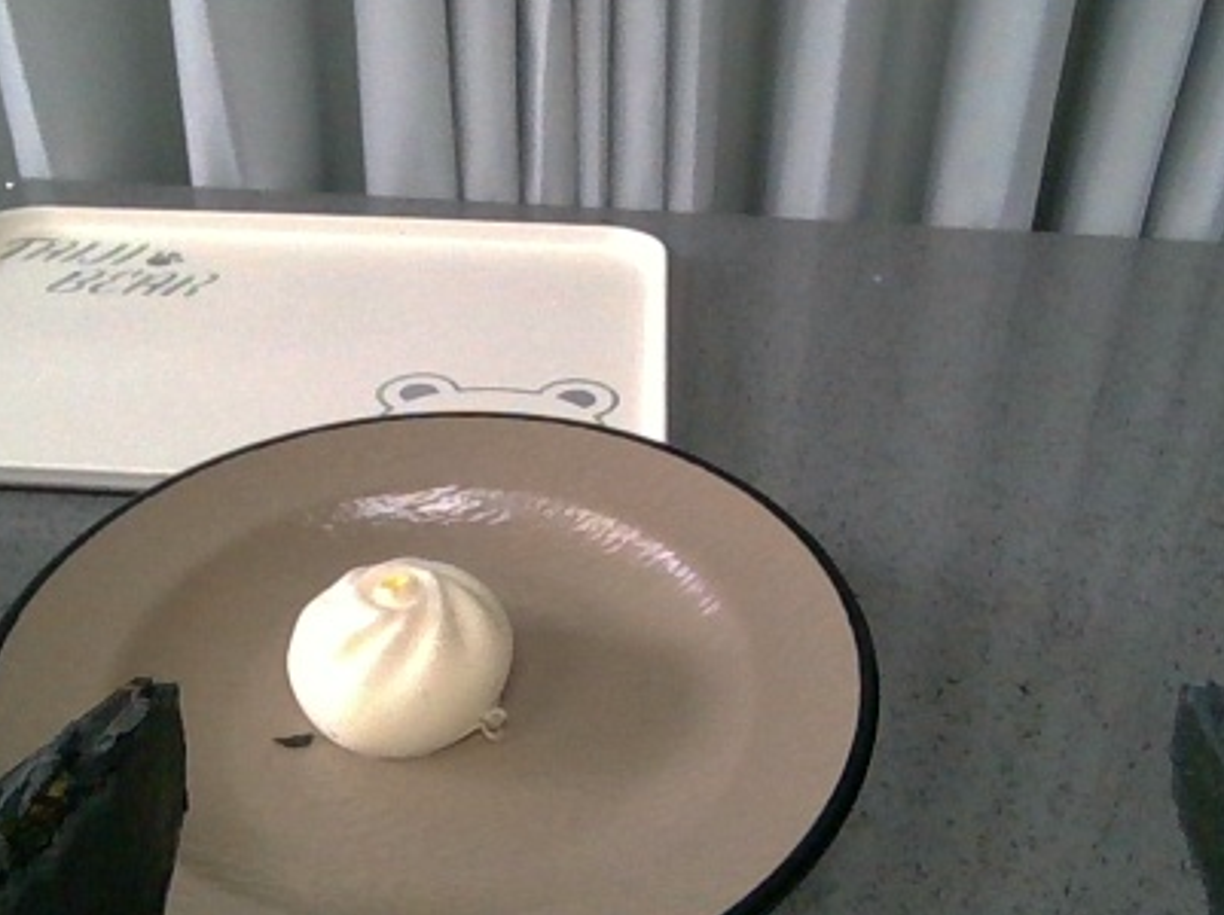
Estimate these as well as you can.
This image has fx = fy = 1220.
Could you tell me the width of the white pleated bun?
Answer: approximately 5.6 cm
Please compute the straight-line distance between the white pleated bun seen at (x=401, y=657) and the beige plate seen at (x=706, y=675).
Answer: approximately 8.4 cm
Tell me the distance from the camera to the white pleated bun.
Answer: approximately 29.7 cm
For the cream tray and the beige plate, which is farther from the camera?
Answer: the cream tray
